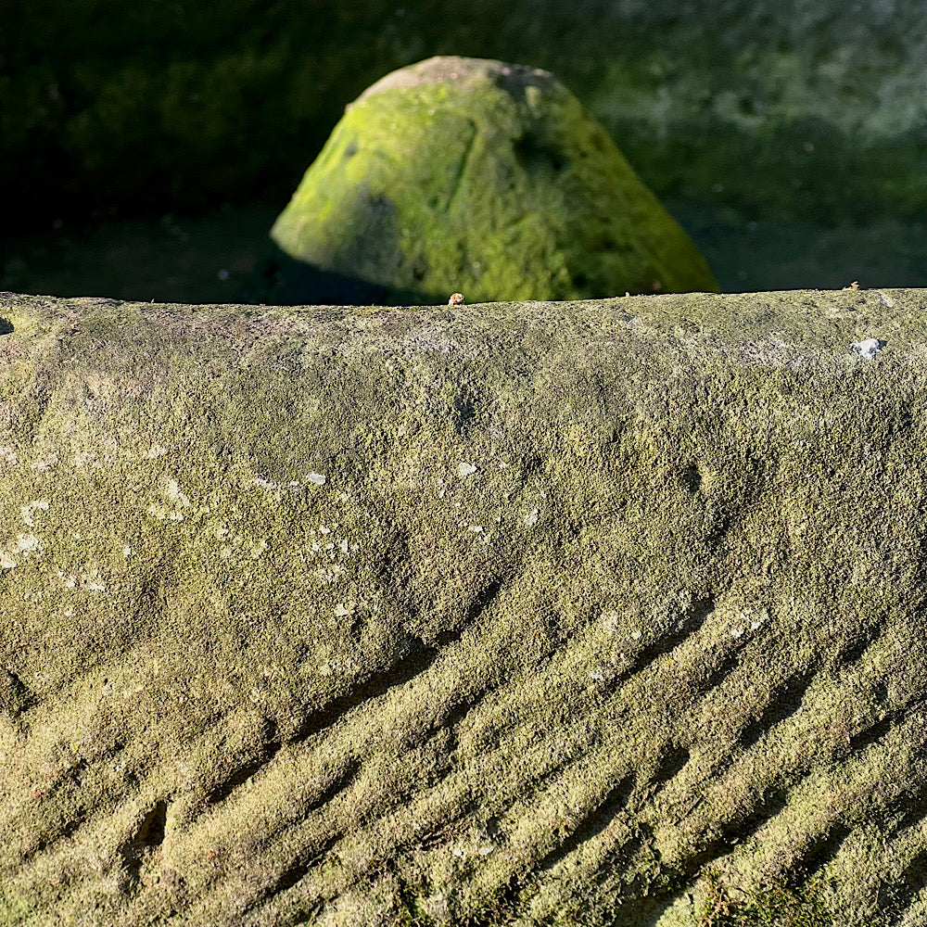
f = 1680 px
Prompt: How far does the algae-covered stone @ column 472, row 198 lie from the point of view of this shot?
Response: Estimated at 100.8 cm.

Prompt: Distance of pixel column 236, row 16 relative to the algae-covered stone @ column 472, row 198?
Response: Just about 34.6 cm.

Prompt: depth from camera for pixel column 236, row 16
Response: Pixel column 236, row 16 sits about 125.0 cm away.

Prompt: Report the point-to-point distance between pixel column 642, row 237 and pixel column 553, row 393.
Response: Best guess: 34.7 cm.

